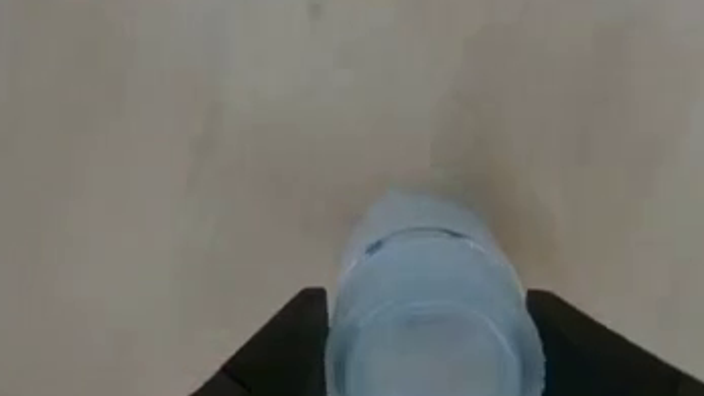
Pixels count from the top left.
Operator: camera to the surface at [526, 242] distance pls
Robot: 14.8 centimeters
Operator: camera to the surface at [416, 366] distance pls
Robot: 9.1 centimeters
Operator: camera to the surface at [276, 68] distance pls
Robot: 14.4 centimeters
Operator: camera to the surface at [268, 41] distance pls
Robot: 14.2 centimeters
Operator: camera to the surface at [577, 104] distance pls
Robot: 14.0 centimeters
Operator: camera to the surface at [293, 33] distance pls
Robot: 14.2 centimeters
